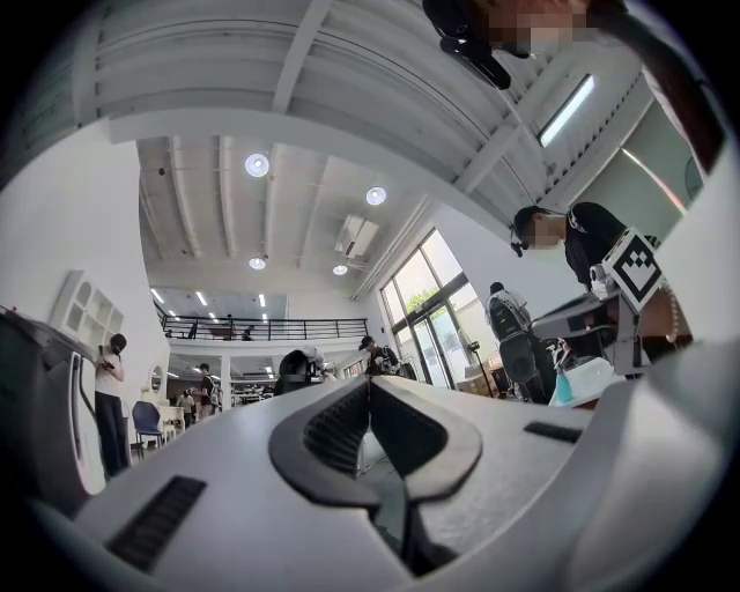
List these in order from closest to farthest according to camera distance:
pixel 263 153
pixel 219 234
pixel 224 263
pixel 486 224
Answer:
pixel 486 224 < pixel 263 153 < pixel 219 234 < pixel 224 263

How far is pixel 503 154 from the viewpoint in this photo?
1338 mm

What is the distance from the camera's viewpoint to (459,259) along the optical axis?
3.858 metres

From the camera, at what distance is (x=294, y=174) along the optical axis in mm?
4049

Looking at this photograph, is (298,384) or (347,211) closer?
(298,384)

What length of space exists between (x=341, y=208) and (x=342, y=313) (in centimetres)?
410.0

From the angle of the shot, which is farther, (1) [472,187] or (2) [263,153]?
(2) [263,153]

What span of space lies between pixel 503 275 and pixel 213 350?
774.8cm

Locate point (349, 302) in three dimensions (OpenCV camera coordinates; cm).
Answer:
(-84.4, 36.0, 765.4)

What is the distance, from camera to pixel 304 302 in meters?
6.631

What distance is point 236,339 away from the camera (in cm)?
486.2

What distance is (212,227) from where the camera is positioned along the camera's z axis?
4420 millimetres

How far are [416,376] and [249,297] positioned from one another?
671.3 cm

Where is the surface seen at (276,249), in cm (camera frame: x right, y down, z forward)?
(-343.7, -169.1, 598.2)

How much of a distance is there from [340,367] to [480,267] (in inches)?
254.91

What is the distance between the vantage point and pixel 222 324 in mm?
4741

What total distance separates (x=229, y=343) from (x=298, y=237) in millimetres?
4247

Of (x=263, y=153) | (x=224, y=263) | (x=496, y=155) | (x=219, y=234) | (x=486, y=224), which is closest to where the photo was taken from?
(x=496, y=155)

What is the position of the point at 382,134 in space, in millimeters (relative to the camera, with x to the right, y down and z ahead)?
(117, -1399, 1208)

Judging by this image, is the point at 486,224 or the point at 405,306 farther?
the point at 405,306

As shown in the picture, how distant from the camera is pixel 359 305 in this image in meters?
7.816

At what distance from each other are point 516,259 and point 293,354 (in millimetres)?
3839

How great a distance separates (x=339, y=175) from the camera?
4339mm
